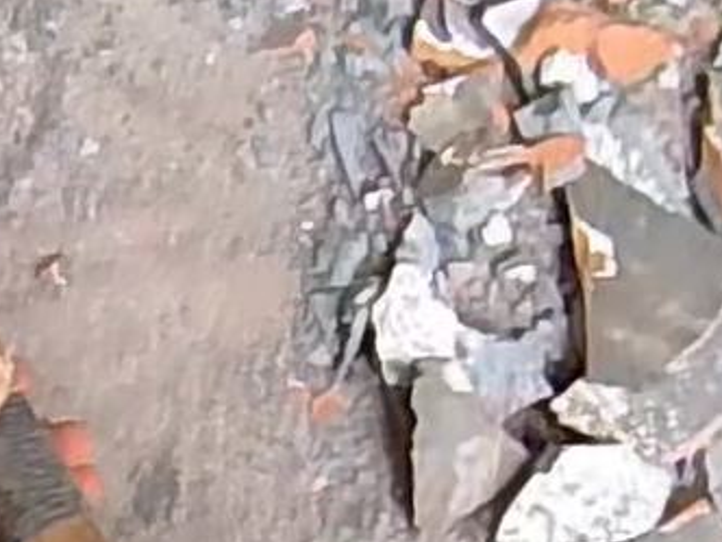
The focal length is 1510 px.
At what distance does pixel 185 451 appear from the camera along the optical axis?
49.4 cm

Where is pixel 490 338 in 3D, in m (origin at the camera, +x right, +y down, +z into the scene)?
(0.041, 0.022, 0.497)

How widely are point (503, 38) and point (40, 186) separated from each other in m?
0.161

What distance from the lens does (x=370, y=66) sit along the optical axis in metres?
0.505

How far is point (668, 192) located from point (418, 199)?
3.39 inches

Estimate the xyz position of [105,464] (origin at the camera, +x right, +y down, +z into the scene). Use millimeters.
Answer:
(-83, 63, 488)

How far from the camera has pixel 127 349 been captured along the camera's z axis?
491mm

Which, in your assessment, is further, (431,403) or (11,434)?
(431,403)

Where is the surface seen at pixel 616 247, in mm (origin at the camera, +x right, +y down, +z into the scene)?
(83, -8, 506)

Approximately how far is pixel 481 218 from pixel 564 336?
0.048 metres

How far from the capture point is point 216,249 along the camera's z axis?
19.62 inches

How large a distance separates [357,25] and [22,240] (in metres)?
0.132

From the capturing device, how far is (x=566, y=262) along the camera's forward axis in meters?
0.515

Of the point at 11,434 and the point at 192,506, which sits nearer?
the point at 11,434

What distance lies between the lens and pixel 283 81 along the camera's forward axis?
50.3 centimetres

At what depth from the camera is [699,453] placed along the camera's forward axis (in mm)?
516

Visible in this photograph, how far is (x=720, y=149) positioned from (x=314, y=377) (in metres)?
0.157

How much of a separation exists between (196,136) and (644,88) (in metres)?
0.153

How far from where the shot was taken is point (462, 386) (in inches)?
19.38

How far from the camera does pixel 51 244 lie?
0.487 meters
